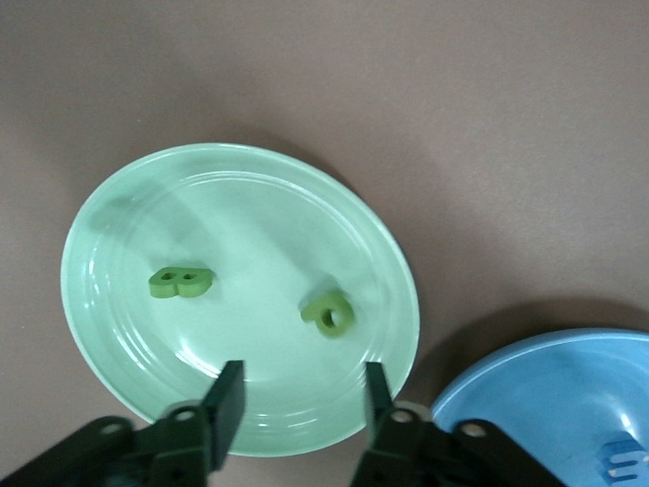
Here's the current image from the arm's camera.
**Describe the move, relative to the hand, that would put the fingertips at the green plate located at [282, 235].
Options: left: 1.5 cm, down: 6.4 cm, forward: 5.8 cm | left: 1.5 cm, up: 6.4 cm, forward: 5.8 cm**
left: 1.5 cm, up: 6.4 cm, forward: 5.8 cm

